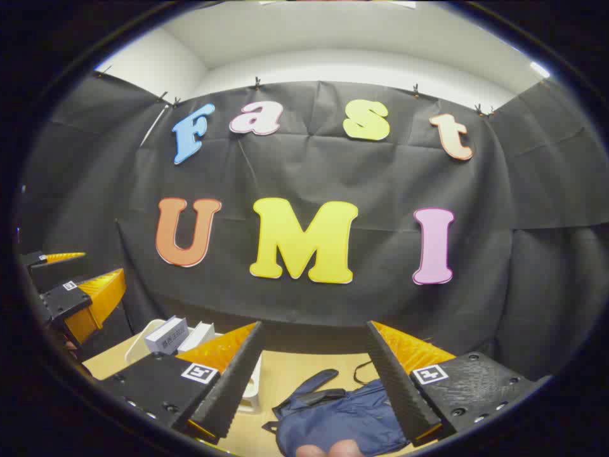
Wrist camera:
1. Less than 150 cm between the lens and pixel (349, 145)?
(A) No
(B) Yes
B
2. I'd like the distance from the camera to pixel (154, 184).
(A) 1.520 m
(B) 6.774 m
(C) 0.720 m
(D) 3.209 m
C
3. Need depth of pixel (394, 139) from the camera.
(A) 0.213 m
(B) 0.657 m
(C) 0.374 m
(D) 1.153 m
B
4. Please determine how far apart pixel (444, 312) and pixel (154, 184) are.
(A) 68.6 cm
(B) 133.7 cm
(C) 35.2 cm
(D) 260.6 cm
B
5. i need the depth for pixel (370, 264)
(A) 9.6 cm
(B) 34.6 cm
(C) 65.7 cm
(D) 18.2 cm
C
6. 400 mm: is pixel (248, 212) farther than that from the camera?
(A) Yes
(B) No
A
